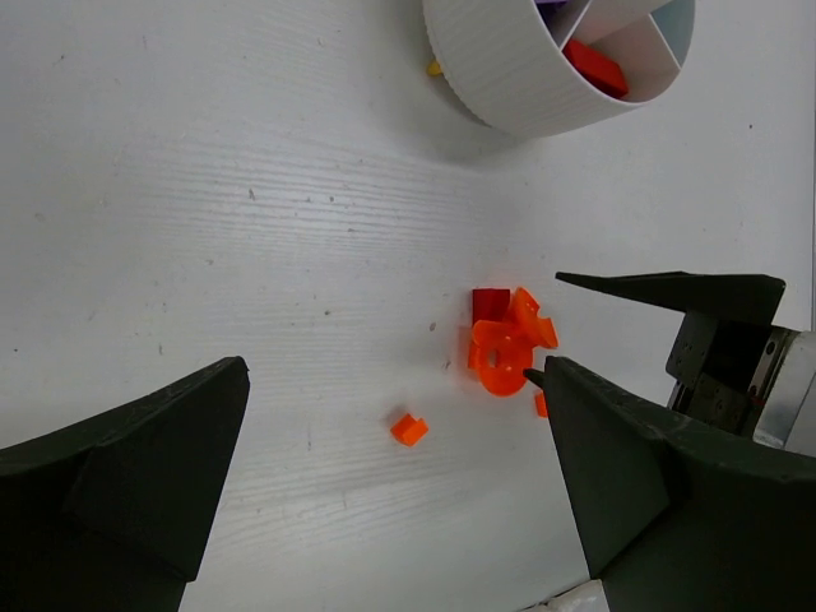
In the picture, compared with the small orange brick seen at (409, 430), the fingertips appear higher.
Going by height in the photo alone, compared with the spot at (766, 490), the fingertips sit higher.
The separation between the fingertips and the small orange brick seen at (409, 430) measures 150 millimeters.
